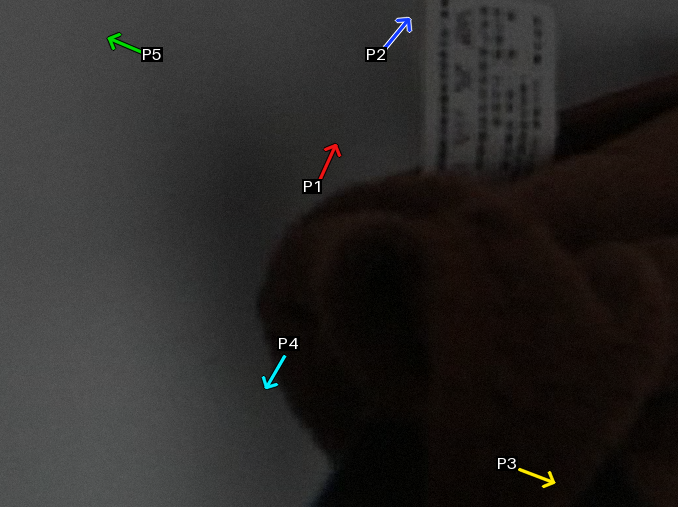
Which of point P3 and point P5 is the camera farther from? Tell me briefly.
Point P5, by depth.

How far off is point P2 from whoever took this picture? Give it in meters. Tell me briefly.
0.280 m, roughly.

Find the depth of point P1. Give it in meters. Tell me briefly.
Roughly 0.282 m from the viewpoint.

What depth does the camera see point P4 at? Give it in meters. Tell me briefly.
Roughly 0.289 m.

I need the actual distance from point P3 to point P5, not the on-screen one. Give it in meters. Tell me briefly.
The distance is about 0.199 m.

